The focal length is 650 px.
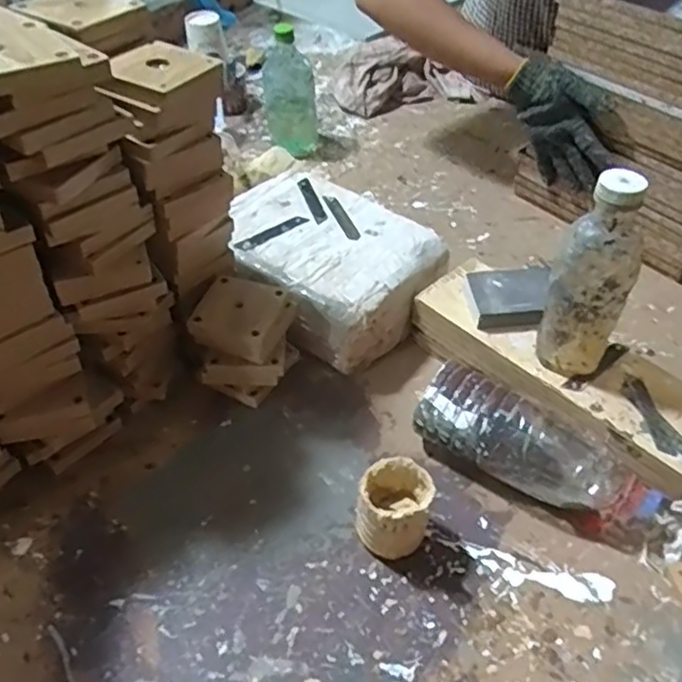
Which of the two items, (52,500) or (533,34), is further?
(533,34)

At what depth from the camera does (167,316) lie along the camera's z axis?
681 millimetres

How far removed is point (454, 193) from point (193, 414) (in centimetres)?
55.1

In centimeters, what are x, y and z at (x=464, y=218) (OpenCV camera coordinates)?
(18.6, -18.5, 97.4)

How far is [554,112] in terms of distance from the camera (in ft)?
2.782

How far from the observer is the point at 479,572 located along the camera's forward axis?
599mm

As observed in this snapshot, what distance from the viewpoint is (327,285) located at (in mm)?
723

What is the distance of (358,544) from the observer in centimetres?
61.1

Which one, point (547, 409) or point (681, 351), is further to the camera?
point (681, 351)

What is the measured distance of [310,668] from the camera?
20.83 inches

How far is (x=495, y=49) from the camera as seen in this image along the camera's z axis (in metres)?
0.913

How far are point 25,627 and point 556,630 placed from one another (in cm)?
44.4

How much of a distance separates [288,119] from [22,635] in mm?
802

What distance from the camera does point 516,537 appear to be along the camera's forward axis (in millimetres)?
625

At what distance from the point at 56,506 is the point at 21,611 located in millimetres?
100

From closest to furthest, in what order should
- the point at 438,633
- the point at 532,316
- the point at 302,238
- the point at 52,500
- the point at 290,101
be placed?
the point at 438,633 < the point at 52,500 < the point at 532,316 < the point at 302,238 < the point at 290,101

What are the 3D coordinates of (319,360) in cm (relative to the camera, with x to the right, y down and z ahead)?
(-2.5, 2.3, 76.4)

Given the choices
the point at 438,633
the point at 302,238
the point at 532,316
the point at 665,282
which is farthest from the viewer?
the point at 665,282

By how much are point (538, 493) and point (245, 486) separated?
11.42 inches

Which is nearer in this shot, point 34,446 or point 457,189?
point 34,446

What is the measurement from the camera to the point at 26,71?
1.445 ft

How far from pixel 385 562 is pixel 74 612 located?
0.268 meters

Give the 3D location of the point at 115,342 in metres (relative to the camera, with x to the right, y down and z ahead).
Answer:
(-0.218, 0.002, 0.633)
